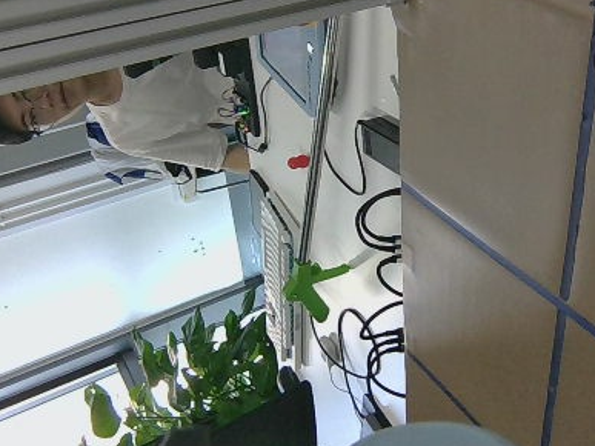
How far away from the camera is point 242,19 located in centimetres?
55.2

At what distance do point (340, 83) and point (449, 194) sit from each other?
339 mm

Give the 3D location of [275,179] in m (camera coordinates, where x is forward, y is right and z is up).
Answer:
(1.343, -0.040, 0.082)

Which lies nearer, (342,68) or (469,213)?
(469,213)

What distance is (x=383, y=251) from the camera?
1.006 m

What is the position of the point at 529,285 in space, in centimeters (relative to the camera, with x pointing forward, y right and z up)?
(60.7, 20.2, -5.5)

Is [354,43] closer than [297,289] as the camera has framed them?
Yes

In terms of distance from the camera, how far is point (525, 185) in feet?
1.853

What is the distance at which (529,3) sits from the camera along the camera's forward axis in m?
0.488

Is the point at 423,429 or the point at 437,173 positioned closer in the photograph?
the point at 423,429

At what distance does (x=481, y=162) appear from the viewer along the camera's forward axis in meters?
0.608

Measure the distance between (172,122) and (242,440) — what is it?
814mm

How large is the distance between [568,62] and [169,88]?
1.217 metres

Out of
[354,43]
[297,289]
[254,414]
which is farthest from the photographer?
[297,289]

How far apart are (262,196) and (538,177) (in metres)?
0.906

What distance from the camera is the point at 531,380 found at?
0.656m

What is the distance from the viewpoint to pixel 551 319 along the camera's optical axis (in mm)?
594

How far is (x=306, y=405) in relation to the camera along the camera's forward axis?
3.656ft

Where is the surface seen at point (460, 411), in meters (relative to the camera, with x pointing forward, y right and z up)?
(0.817, 0.187, -0.217)

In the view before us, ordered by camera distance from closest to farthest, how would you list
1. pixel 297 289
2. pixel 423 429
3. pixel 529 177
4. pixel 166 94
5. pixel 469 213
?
pixel 423 429, pixel 529 177, pixel 469 213, pixel 297 289, pixel 166 94

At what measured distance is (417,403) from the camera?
36.21 inches

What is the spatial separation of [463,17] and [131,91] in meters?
1.129

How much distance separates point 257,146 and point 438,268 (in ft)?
2.267
